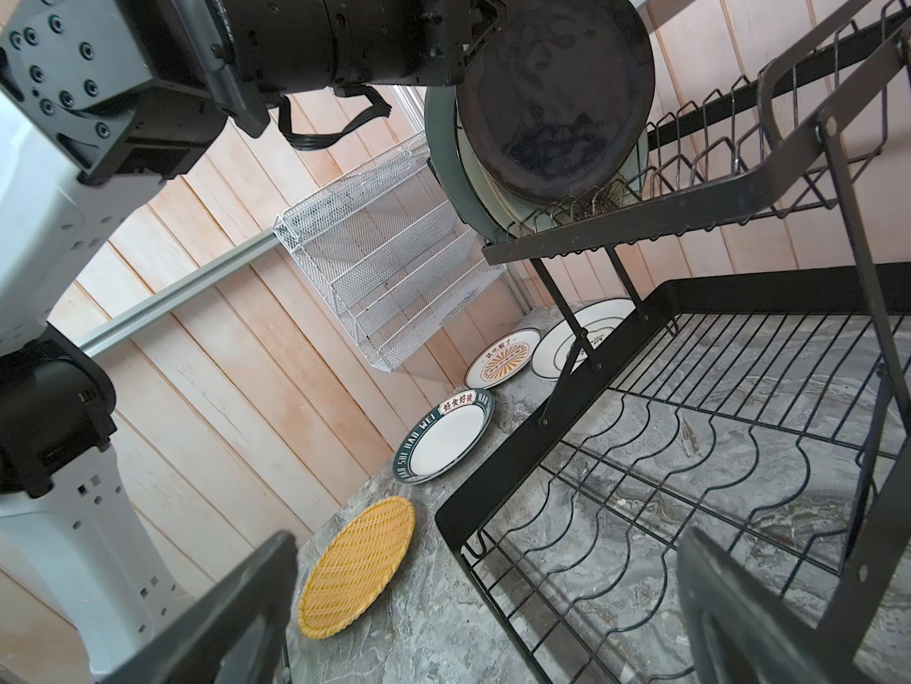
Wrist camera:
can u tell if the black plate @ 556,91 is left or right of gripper right
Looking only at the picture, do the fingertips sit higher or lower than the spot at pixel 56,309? lower
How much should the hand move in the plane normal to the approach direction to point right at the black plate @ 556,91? 0.065 metres right / 0.107 metres up
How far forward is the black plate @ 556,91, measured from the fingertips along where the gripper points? 0.316 metres
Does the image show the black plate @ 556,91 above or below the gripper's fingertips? above
